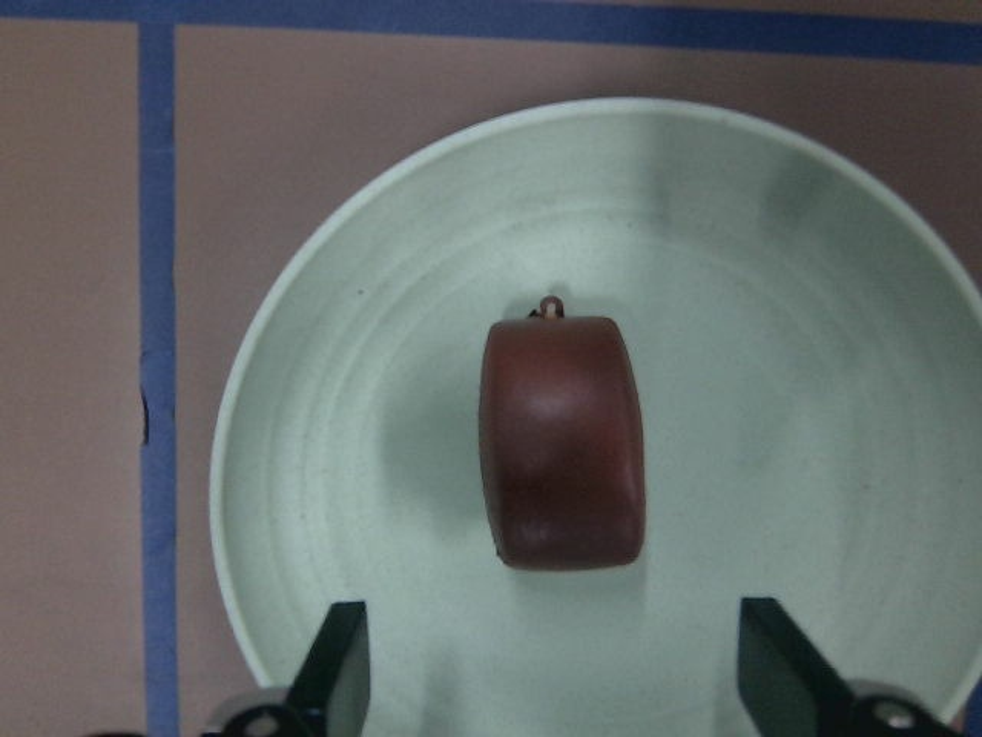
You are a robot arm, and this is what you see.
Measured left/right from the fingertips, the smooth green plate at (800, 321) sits 6.7 centimetres right.
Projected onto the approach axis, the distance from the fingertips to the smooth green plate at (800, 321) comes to 3.1 centimetres.
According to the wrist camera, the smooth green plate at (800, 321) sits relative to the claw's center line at 6.8 centimetres up.
